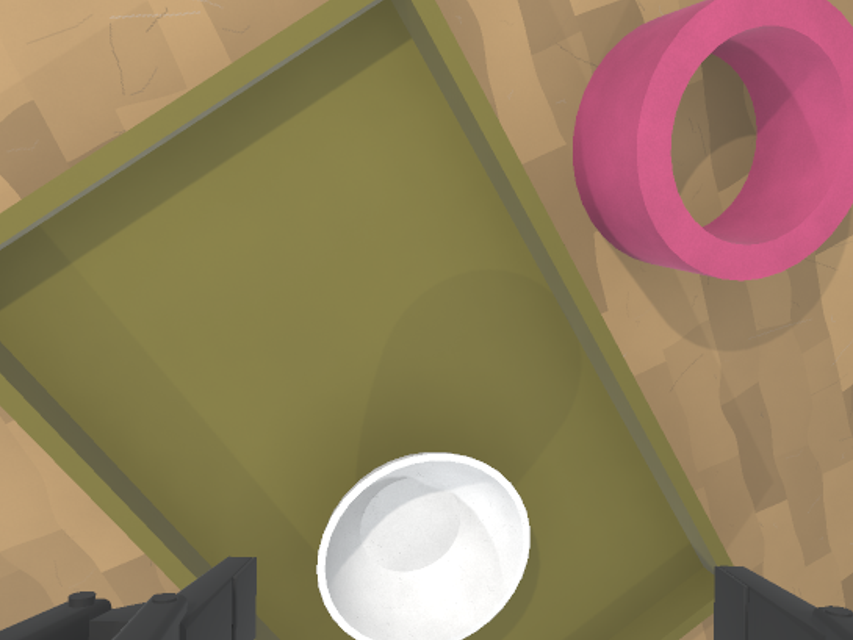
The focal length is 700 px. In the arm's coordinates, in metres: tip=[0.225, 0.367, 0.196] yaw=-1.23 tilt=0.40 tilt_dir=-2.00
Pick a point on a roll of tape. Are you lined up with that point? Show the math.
Roll of tape: at (794, 127)
Spot straight below the gripper: (371, 417)
Error right in the image: about 0.174 m
Error up in the image: about 0.118 m
Image right, in the arm's axes = (cos(yaw), sin(yaw)) = (cos(-1.23), sin(-1.23)) = (0.334, -0.942)
Image up, in the arm's axes = (-sin(yaw), cos(yaw)) = (0.942, 0.334)
Move = error right * image right + error up * image up = 0.174 * (0.334, -0.942) + 0.118 * (0.942, 0.334) = (0.169, -0.124) m
Target = tip + move = (0.225, 0.367) + (0.169, -0.124) = (0.394, 0.243) m
Length of the move = sqrt(0.169^2 + (-0.124)^2) = 0.210 m
Lined up (within 0.02 m)? 0.210 >= 0.02, so no
